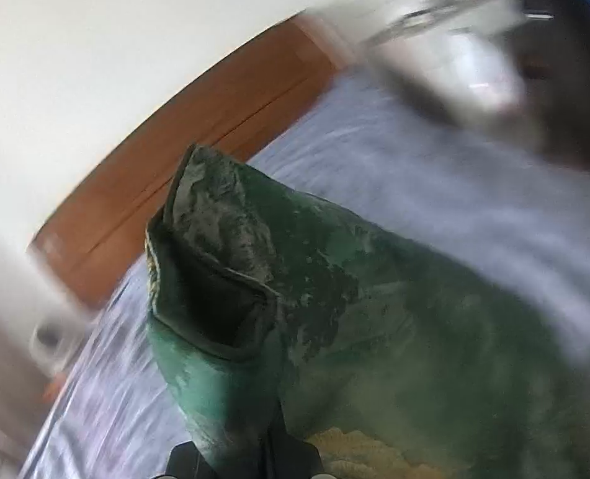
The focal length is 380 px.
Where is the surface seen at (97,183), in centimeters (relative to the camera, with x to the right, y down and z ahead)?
(-94.1, -30.5, 167.2)

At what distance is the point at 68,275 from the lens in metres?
1.772

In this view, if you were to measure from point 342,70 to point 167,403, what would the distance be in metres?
1.568

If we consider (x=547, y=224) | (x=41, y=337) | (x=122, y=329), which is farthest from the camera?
(x=41, y=337)

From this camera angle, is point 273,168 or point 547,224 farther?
point 273,168

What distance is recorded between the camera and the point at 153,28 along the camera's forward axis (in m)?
1.559

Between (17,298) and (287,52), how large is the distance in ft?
6.760

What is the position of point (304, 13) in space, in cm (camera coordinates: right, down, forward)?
(8.3, -107.4, 157.0)

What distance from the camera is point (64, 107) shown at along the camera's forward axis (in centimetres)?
159.6

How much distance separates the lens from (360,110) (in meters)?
1.448

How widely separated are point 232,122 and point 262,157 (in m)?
0.242

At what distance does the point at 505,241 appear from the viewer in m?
0.464

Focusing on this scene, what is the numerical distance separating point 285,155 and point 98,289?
1.182 meters

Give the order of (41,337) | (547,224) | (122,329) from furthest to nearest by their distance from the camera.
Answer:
(41,337), (122,329), (547,224)

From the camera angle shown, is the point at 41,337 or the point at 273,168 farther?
the point at 41,337

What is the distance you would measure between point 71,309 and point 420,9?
98.86 inches

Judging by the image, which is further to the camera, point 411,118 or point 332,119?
point 332,119

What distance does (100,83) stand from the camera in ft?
5.237

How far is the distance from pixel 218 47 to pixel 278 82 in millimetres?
350

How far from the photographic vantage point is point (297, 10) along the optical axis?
1.641 m

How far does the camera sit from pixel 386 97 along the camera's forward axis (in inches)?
55.88

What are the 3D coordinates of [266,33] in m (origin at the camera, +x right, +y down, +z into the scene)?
(-0.097, -0.970, 1.587)

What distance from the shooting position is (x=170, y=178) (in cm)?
169.7
